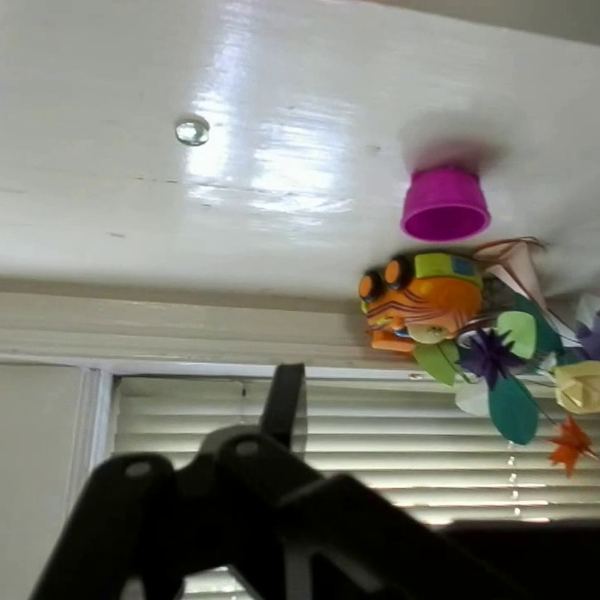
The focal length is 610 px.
Which of the two, the orange toy car seen at x=421, y=297 or the magenta cup seen at x=442, y=192, is physically smaller? the magenta cup
Toward which side of the image, left or right, must the orange toy car seen at x=421, y=297 move to be horizontally centred? left
If someone slid the magenta cup seen at x=442, y=192 over to the orange toy car seen at x=421, y=297, would it travel up or down in the frame? down
